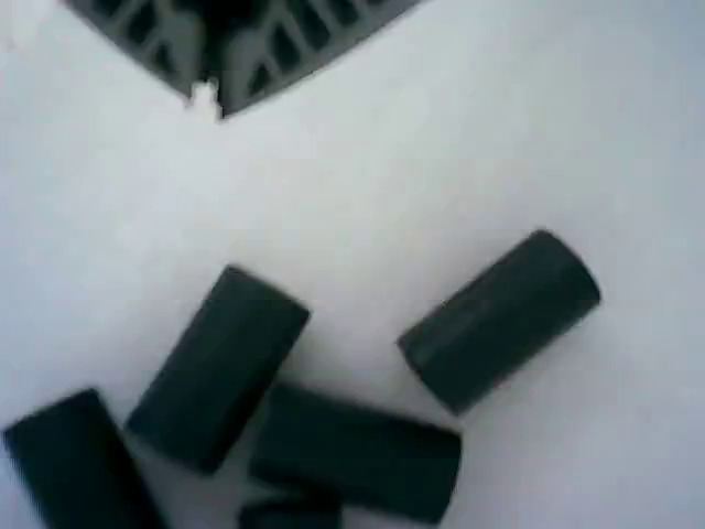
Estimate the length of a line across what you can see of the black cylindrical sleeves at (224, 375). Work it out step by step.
Actual size ≈ 3.8 cm
Edge pixels: (176, 344), (261, 398)
Size in the image = √((261 − 176)² + (398 − 344)²) = 101 px
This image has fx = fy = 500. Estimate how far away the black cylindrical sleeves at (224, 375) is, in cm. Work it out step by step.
Distance = focal length × actual size ÷ size in the image = 500 × 3.8 ÷ 101 = 18.8 cm
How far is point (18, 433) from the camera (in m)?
0.19
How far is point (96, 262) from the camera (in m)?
0.21
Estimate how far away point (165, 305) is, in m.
0.22
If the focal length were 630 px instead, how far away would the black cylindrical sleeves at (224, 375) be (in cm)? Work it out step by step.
Distance = focal length × actual size ÷ size in the image = 630 × 3.8 ÷ 101 = 23.7 cm
